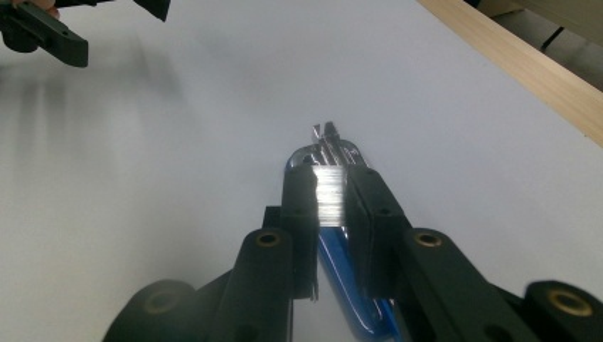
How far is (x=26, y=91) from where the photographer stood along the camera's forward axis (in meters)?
0.30

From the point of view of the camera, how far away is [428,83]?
298mm

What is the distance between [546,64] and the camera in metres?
0.35

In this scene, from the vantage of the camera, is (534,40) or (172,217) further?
(534,40)

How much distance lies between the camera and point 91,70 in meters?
0.32

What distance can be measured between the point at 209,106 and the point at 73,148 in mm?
116

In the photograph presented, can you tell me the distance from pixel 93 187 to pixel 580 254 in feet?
1.10

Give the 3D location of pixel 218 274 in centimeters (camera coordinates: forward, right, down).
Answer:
(18.9, -5.1, 6.4)

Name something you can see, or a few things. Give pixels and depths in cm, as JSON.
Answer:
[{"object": "stapler", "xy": [327, 153], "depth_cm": 20.3}]

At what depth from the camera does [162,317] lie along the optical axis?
0.05 m

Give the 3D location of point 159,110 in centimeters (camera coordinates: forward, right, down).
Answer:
(28.0, -12.8, -5.5)

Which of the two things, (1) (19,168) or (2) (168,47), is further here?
(2) (168,47)

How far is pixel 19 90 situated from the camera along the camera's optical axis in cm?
30.0

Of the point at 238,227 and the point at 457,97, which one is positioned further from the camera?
the point at 457,97

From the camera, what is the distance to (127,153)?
9.83 inches

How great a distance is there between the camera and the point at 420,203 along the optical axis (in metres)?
0.22

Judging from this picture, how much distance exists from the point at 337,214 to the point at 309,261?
0.074 ft

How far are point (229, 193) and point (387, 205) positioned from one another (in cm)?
16.4
